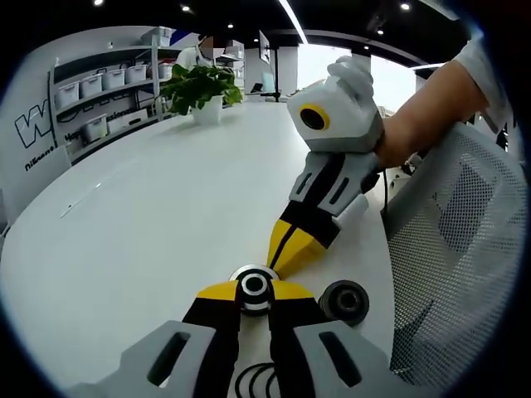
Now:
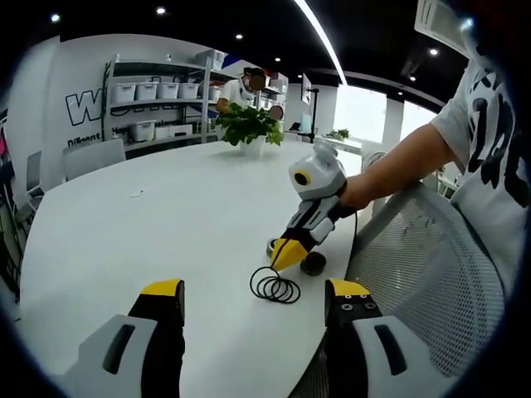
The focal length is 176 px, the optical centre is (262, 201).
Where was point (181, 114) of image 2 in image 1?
[133, 101]
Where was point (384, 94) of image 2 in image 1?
[348, 50]
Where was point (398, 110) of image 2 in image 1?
[365, 64]
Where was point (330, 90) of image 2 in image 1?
[290, 51]
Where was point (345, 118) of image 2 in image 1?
[309, 76]
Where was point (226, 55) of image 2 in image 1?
[173, 31]
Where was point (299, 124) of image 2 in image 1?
[260, 85]
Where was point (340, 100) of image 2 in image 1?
[301, 60]
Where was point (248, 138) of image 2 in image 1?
[200, 102]
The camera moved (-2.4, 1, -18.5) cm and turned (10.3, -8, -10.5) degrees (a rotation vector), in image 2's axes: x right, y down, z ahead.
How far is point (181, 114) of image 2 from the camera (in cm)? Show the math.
Match in image 1: (133, 101)
Lens distortion: too large to triangulate
Depth ≈ 252.4 cm
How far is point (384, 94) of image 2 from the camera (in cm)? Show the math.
Match in image 1: (348, 50)
Lens distortion: too large to triangulate
Depth ≈ 356.7 cm
